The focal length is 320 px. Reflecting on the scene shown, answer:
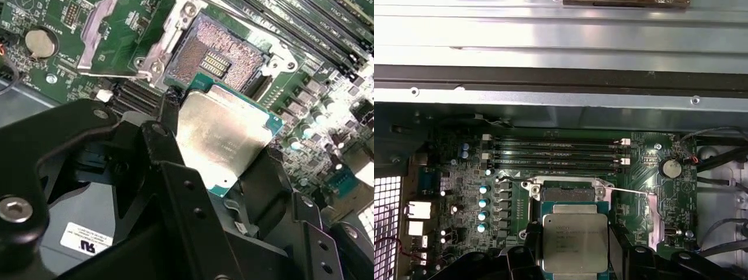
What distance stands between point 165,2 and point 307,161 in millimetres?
174

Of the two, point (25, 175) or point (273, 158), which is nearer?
point (25, 175)

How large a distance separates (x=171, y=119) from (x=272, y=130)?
0.05 metres

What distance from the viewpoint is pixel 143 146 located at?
104mm

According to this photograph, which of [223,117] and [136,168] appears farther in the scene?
[223,117]

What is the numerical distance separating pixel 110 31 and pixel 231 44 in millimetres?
84

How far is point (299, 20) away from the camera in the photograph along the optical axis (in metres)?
0.21

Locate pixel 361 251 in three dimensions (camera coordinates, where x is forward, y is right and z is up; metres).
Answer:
(0.100, 0.056, -0.036)

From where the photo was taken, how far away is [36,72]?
9.66 inches

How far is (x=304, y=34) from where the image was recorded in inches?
8.66

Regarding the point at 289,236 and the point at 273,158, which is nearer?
the point at 289,236

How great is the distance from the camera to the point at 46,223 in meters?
0.06

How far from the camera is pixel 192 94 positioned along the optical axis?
134 millimetres

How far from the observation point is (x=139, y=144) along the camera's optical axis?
109 mm

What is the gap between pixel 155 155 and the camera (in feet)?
0.32

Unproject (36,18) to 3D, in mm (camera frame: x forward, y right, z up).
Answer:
(224, -103, 83)

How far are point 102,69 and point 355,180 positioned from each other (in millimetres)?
228

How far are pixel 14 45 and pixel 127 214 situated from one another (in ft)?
0.63

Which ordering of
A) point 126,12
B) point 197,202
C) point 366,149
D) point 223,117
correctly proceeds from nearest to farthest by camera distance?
point 197,202
point 223,117
point 126,12
point 366,149

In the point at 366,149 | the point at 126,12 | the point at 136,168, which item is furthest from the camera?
the point at 366,149

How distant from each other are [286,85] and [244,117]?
0.392 ft

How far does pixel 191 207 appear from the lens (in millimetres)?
79

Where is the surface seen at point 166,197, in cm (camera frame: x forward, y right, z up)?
(8.2, -0.5, -1.5)
